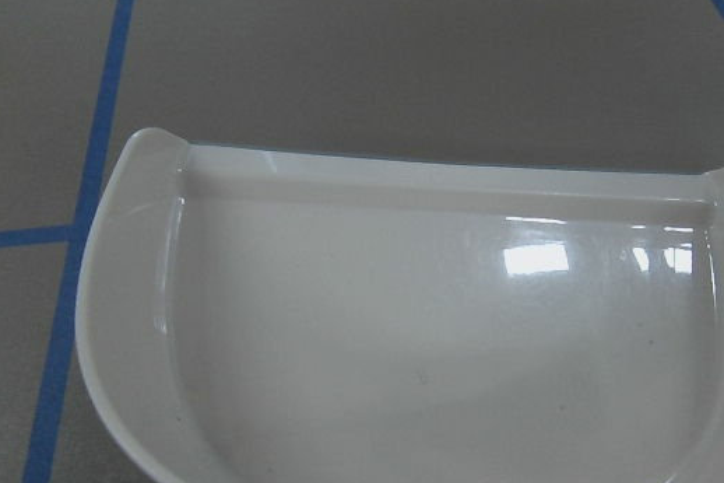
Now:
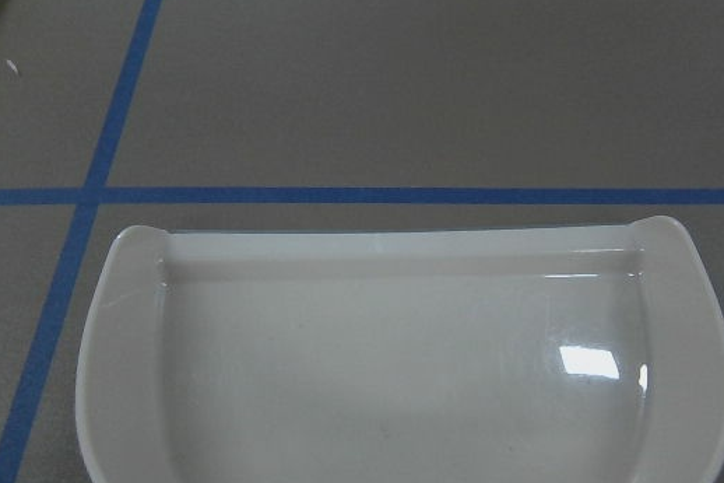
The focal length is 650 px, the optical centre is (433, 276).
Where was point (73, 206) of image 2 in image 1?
[65, 244]
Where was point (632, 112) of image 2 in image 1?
[594, 112]
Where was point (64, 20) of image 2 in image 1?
[33, 60]
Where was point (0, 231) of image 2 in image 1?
out of view
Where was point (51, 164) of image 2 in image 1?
[37, 204]
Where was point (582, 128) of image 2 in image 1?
[549, 130]
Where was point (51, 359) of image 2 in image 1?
[62, 394]
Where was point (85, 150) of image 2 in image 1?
[71, 187]
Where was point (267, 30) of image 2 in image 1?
[237, 57]
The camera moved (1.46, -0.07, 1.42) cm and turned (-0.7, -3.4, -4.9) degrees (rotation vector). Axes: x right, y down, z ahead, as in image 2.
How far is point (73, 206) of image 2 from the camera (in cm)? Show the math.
Same point in image 1: (65, 244)
Lens distortion: small
Corrected for the turn = (65, 244) rotated by (0.7, 3.4, 4.9) degrees = (118, 208)
Shift in x = 118 - 73 = 45 px
Pixels from centre = 118 - 433 = -315 px
Depth = (focal length * move right - pixels from centre * move ahead) / shift = (650 * 1.46 - (-315) * 1.42) / 45 = (949 - (-447.3)) / 45 = 1396.3 / 45 = 31.0 cm
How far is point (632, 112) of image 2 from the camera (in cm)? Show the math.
Same point in image 1: (594, 112)
Lens distortion: small
Corrected for the turn = (594, 112) rotated by (0.7, 3.4, 4.9) degrees = (650, 117)
Shift in x = 650 - 632 = 18 px
Pixels from centre = 650 - 433 = 217 px
Depth = (focal length * move right - pixels from centre * move ahead) / shift = (650 * 1.46 - 217 * 1.42) / 18 = (949 - 308.14) / 18 = 640.86 / 18 = 35.6 cm
